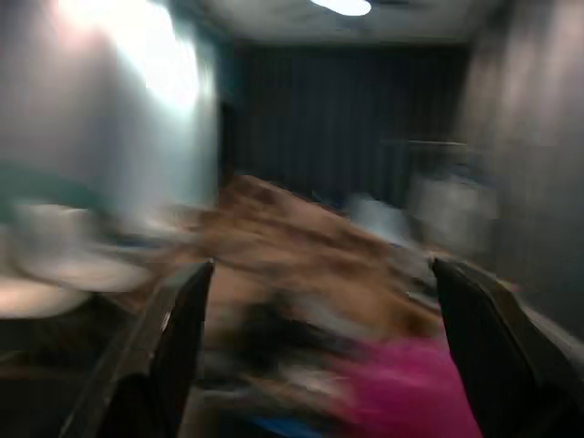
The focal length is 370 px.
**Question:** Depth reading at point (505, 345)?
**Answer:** 7.2 cm

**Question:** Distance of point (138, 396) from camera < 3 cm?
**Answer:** no

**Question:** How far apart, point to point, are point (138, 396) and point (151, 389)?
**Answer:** 0.3 cm

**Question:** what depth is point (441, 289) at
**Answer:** 11.0 cm

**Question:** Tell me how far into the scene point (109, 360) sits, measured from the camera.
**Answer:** 7.3 cm

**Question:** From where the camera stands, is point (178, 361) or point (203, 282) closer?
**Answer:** point (178, 361)

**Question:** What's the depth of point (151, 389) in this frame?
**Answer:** 6.7 cm

